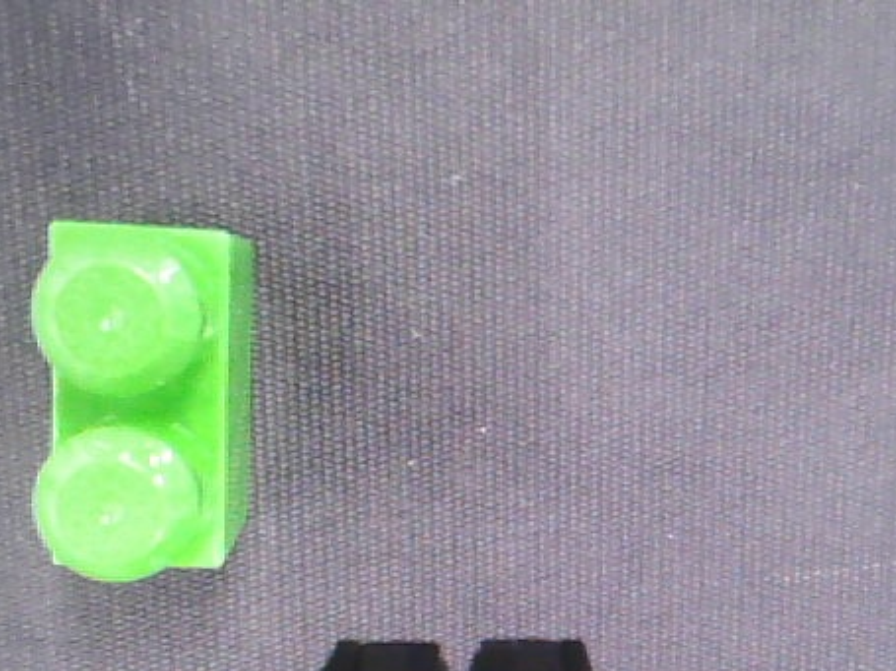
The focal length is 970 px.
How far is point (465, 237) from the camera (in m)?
0.213
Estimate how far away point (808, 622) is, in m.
0.233
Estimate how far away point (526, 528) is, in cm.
22.4
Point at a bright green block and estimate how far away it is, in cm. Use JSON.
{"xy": [142, 309], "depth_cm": 16.0}
